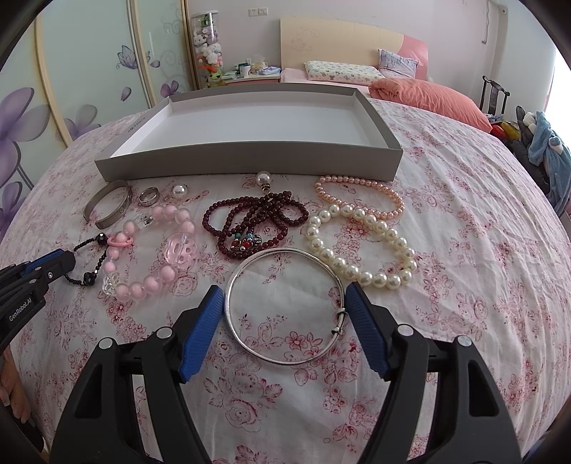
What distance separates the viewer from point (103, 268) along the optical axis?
13.2 centimetres

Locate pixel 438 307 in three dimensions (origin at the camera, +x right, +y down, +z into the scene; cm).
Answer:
(10.0, 4.9, 11.1)

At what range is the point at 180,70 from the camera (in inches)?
55.75

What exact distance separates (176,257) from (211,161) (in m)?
0.092

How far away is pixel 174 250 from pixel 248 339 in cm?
7.7

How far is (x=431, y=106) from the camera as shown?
2.661ft

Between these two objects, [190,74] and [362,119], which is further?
[190,74]

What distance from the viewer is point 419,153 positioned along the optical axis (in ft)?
0.735

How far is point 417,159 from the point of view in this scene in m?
0.215

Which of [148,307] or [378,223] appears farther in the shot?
[378,223]

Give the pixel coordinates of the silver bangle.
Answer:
(285, 307)

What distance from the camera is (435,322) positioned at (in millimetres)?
106

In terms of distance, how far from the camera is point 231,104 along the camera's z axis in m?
0.309

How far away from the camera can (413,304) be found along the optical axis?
115 millimetres

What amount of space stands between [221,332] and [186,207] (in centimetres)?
10.6

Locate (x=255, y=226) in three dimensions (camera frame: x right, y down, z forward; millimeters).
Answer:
(-21, -4, 154)

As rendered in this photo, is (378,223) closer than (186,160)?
Yes

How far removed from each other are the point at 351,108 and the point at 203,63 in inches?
78.50
